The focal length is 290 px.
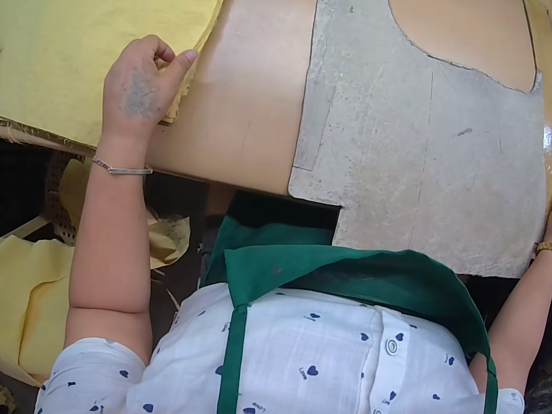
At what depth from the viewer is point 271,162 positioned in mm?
301

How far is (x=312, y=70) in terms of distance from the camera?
0.935ft

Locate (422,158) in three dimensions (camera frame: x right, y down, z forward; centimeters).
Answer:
(17.2, -5.5, 29.9)

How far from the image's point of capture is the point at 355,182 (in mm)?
302

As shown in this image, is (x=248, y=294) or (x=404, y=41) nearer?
(x=248, y=294)

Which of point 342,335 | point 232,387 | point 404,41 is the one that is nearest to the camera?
point 232,387

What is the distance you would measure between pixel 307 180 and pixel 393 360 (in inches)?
7.77

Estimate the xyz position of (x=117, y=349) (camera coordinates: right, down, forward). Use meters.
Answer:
(-0.124, 0.116, 0.182)

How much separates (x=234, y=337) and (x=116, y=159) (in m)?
0.165

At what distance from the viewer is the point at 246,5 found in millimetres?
277

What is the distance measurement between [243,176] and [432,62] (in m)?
0.270

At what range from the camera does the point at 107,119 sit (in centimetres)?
21.1

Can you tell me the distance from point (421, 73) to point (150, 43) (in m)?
0.298

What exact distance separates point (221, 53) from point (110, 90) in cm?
13.7

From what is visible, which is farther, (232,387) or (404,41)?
(404,41)

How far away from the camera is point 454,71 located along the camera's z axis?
279mm

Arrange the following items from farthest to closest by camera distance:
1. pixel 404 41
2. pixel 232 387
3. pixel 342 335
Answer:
pixel 404 41, pixel 342 335, pixel 232 387

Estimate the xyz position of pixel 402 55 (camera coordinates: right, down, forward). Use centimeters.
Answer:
(15.3, -17.6, 27.9)

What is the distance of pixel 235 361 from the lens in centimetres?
14.7

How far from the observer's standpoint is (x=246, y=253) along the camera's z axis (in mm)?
225

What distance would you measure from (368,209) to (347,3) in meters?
0.247

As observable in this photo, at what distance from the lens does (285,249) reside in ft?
0.699
